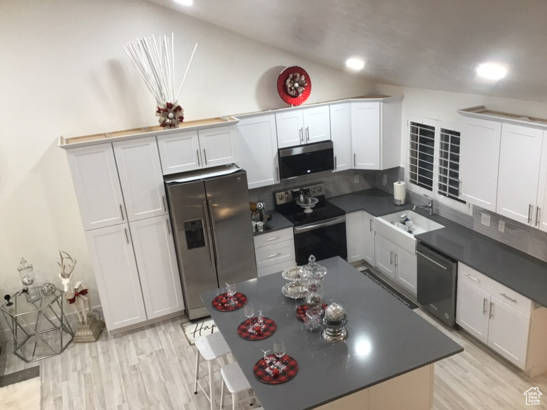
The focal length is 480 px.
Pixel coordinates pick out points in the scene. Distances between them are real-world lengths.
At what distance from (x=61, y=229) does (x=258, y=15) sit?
303 cm

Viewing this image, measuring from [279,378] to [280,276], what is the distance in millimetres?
1386

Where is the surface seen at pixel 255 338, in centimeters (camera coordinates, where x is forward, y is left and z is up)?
(337, 13, -95)

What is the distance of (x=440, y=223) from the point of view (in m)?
5.14

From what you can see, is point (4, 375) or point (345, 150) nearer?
point (4, 375)

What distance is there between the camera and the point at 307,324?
342 centimetres

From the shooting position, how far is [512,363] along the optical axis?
4.16 metres

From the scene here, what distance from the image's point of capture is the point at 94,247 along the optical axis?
4.73m

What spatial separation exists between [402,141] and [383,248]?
4.30 ft

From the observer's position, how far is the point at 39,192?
4859mm

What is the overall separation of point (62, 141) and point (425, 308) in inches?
158

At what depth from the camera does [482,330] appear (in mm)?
4281

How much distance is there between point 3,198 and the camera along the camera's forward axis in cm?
477

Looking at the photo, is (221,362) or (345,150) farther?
(345,150)

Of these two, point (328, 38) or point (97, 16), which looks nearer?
point (328, 38)

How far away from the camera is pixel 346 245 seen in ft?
19.2

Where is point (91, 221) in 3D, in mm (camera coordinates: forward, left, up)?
(4641, 1775, -164)

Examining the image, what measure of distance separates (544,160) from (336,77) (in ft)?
9.10

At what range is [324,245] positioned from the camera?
570cm

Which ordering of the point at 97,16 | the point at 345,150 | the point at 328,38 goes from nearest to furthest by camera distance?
the point at 328,38
the point at 97,16
the point at 345,150

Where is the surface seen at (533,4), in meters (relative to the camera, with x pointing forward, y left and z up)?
(1.81, -0.99, 0.77)

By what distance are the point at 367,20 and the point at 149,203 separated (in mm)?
2881

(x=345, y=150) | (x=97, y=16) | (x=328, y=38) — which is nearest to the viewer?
(x=328, y=38)
